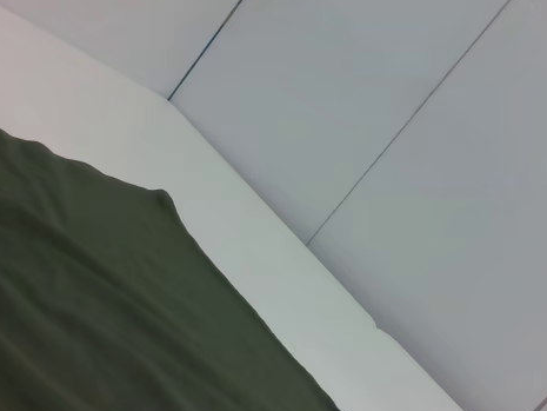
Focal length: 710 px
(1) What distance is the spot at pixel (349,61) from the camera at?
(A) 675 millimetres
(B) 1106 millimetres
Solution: B
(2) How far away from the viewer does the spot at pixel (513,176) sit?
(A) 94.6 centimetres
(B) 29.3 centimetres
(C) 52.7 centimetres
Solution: A
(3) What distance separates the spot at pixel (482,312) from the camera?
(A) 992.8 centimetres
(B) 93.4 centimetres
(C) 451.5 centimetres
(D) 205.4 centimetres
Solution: B
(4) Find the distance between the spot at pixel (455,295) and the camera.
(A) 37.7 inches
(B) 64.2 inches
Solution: A
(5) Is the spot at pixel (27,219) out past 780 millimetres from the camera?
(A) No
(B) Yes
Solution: A
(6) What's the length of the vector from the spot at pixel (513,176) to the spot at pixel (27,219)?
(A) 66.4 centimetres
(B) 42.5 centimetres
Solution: A
